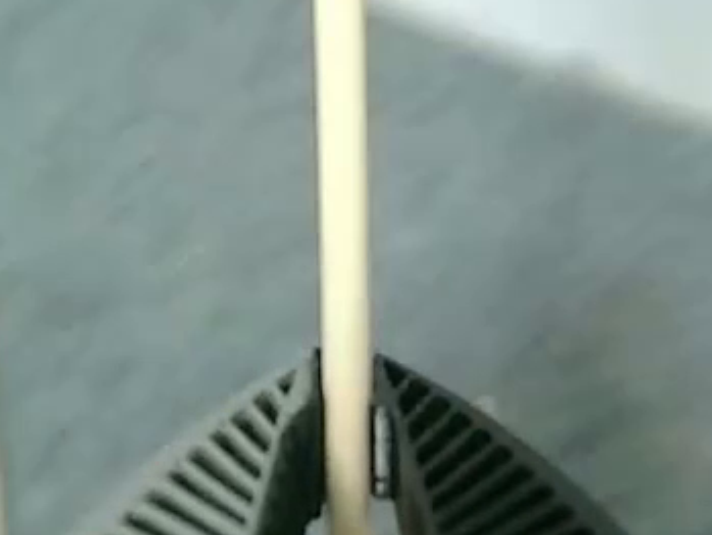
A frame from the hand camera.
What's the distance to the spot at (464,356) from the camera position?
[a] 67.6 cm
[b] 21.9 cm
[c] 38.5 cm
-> [c] 38.5 cm
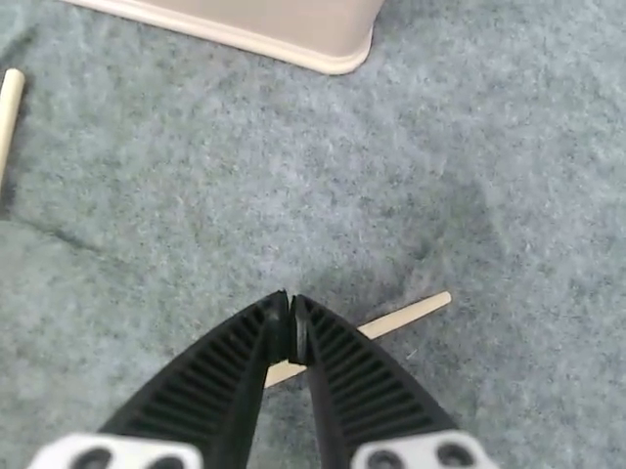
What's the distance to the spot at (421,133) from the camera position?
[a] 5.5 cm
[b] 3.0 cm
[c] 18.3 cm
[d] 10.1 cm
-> [c] 18.3 cm
